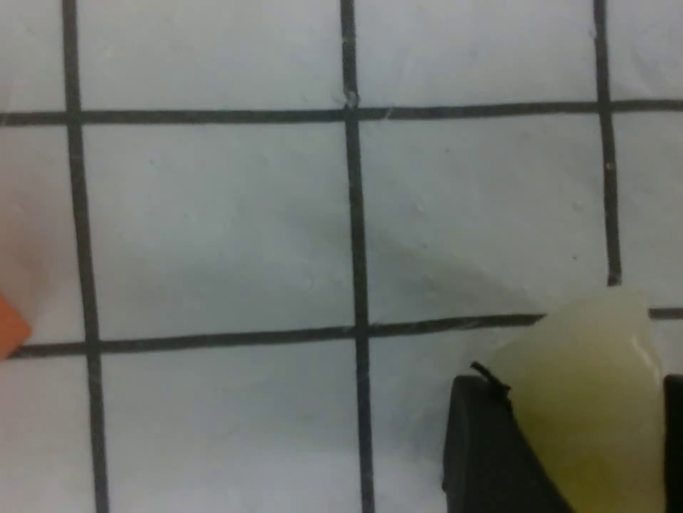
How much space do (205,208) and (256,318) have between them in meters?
0.022

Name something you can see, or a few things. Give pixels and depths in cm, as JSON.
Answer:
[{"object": "pale green dumpling", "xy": [582, 356], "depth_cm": 12.2}]

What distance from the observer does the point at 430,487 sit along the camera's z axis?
12.1 cm

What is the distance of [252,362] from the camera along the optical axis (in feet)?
0.379

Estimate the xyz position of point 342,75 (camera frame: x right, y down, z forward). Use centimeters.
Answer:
(0.0, -3.3, 11.6)

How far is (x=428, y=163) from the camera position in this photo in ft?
0.389

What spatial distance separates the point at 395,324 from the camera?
11.9 cm

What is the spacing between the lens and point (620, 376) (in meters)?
0.122

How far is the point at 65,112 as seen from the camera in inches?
4.31

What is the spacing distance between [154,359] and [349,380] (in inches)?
1.40

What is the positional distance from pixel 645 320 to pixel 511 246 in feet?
0.099

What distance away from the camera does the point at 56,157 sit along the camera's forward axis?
0.110m

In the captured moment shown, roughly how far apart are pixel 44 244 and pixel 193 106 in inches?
1.38

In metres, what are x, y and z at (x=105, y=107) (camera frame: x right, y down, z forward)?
(-0.041, -0.026, 0.110)

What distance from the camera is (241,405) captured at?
4.55 inches
